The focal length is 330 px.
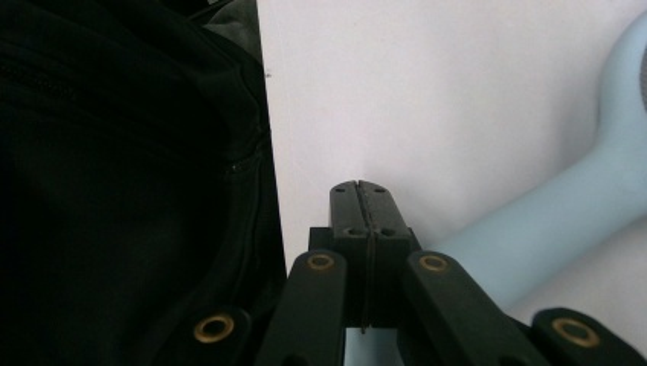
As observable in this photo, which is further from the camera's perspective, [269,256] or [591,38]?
[269,256]

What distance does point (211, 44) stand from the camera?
219 millimetres

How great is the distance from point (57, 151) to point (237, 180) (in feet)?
0.294

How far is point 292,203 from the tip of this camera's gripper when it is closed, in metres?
0.026

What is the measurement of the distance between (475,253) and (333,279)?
1.61 inches

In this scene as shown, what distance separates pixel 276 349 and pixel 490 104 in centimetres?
11.0

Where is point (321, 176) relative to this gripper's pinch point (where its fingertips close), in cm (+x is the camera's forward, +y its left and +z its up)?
(1.5, 1.0, 0.9)

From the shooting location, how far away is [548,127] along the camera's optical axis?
0.368 ft

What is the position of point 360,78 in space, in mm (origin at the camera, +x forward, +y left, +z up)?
(132, -15, 42)

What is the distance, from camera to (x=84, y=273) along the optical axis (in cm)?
16.1

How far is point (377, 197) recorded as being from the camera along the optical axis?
0.091 m

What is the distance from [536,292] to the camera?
8.5 cm

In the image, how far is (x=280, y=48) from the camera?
0.472ft

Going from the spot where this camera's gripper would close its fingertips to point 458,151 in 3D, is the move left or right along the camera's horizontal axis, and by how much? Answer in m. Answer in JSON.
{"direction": "right", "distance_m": 0.039}

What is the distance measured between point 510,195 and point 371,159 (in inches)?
1.91

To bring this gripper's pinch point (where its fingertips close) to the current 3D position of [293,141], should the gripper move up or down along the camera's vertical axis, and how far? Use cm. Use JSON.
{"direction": "up", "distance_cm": 2.3}

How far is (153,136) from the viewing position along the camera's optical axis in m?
0.180

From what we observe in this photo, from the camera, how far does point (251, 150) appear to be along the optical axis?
0.210m

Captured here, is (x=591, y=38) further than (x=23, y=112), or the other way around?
(x=23, y=112)

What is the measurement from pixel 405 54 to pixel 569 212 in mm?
79

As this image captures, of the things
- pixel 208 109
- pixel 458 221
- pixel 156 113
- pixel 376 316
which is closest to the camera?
pixel 376 316

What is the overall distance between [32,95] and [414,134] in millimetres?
160

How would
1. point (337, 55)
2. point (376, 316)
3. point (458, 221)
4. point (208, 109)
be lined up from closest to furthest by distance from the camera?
point (376, 316) < point (458, 221) < point (337, 55) < point (208, 109)

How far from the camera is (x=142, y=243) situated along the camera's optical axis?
0.566ft

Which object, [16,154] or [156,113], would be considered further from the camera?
[156,113]

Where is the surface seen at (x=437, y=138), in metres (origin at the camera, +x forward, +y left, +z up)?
(0.120, -0.041, 0.016)

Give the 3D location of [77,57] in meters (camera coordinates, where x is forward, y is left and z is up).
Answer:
(0.157, 0.117, 0.060)
